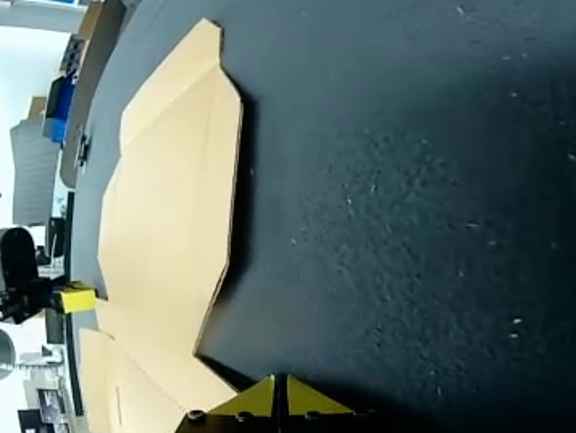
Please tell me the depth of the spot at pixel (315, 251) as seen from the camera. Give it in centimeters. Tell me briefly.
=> Roughly 9.2 centimetres from the viewpoint.
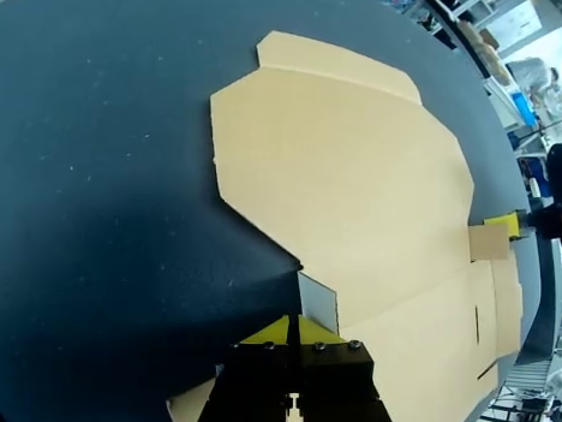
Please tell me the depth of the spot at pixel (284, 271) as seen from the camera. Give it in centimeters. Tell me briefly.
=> Roughly 12.9 centimetres from the viewpoint.
